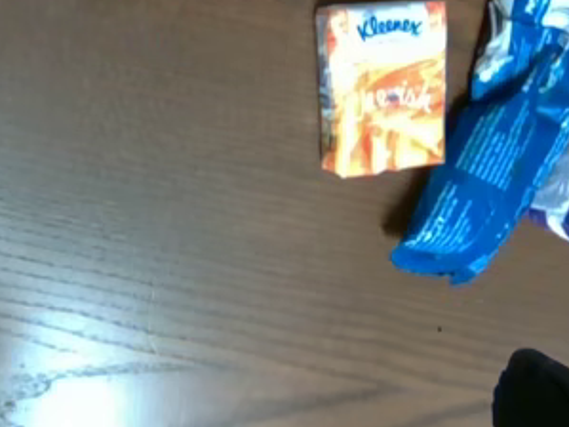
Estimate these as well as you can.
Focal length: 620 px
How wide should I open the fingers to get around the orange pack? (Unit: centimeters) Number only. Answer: 5.5
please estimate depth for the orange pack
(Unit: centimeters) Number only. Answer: 25.9
